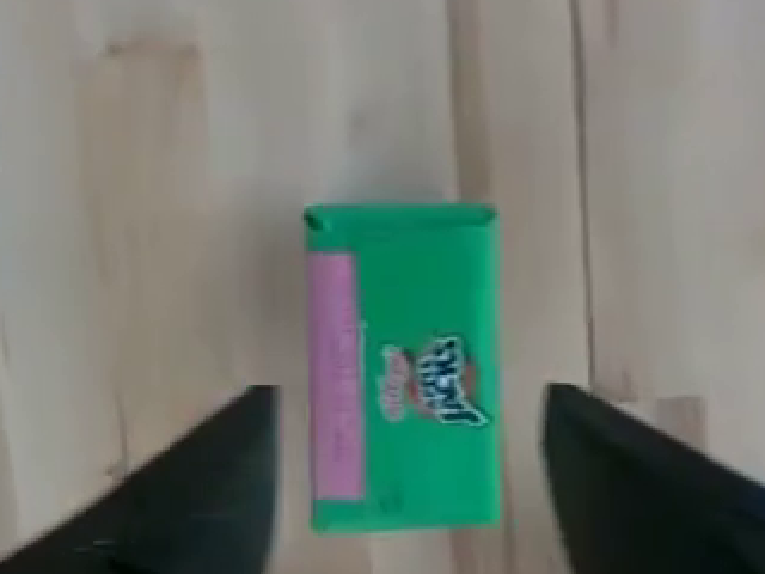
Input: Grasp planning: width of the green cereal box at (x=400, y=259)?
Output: 3.9 centimeters
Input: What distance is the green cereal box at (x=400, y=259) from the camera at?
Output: 16.4 centimeters
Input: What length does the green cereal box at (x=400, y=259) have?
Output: 7.0 centimeters
